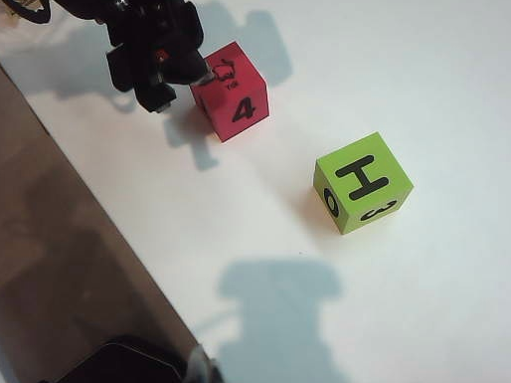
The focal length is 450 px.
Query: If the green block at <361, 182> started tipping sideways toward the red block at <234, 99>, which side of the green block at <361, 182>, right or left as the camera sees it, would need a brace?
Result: Left
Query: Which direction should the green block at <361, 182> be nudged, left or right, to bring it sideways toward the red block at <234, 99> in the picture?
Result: Left
